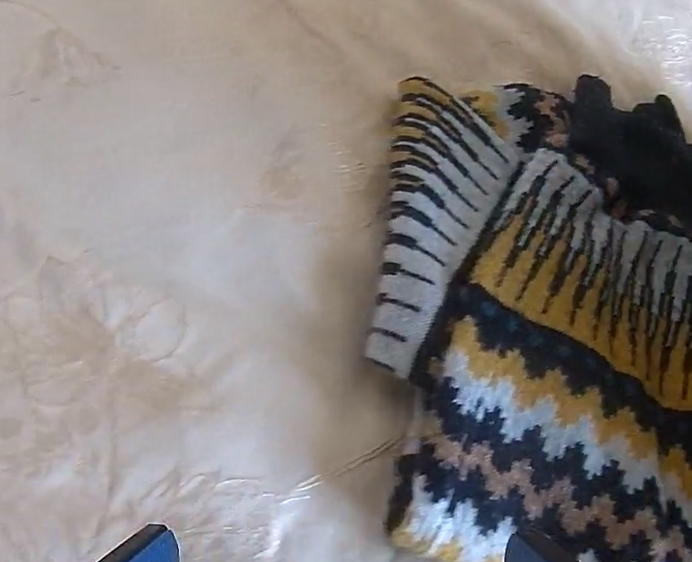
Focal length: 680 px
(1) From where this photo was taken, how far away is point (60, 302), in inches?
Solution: 9 in or so.
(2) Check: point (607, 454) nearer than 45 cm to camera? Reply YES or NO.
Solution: YES.
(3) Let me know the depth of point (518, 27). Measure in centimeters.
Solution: 36 cm, roughly.
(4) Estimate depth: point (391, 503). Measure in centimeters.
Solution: Around 22 cm.
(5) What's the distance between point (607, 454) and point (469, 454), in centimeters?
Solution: That's roughly 6 cm.
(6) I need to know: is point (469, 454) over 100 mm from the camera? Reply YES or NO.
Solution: YES.
